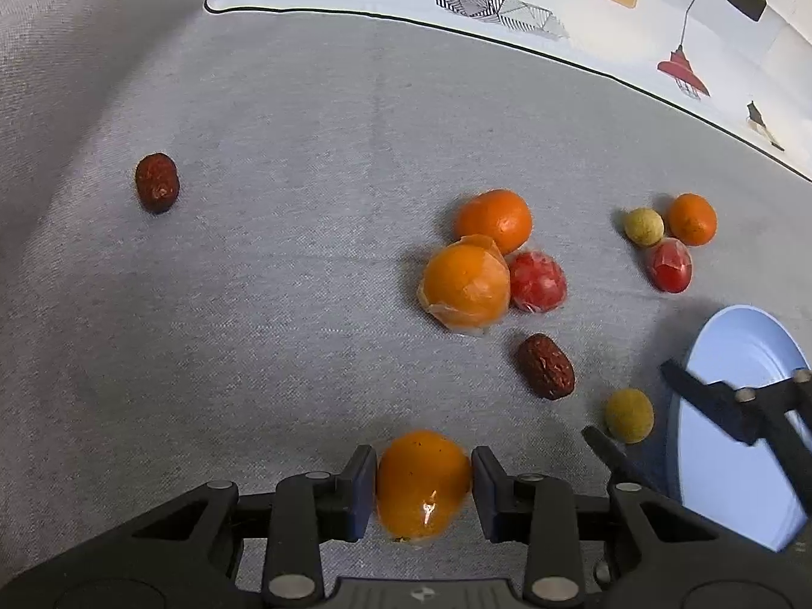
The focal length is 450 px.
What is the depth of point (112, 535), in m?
0.062
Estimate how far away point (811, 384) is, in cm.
13.3
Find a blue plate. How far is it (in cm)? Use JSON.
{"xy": [732, 482], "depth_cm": 23.5}
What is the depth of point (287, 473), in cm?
17.6
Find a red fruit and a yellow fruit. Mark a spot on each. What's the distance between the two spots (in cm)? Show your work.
Red fruit: pixel (537, 281), depth: about 20.8 cm
Yellow fruit: pixel (628, 414), depth: about 20.9 cm
Gap across the image: about 8.2 cm
Depth gap = 20.9 - 20.8 = 0.1 cm
Total distance = sqrt(gap across the image^2 + depth gap^2) = sqrt(8.2^2 + 0.1^2) = 8.2 cm
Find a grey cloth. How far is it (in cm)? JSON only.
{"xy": [247, 333], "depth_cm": 18.7}
